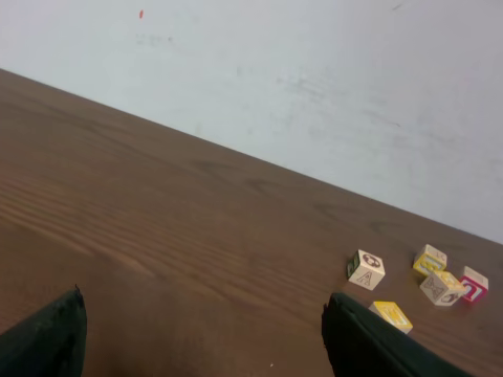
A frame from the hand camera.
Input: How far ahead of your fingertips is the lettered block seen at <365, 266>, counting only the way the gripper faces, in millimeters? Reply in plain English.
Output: The gripper's remaining advance to be level with the lettered block seen at <365, 266> is 237 millimeters.
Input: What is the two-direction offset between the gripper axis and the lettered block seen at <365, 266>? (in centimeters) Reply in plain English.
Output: Aligning the claw with the lettered block seen at <365, 266> in the end effector's frame takes 18.1 centimeters right and 17.6 centimeters down.
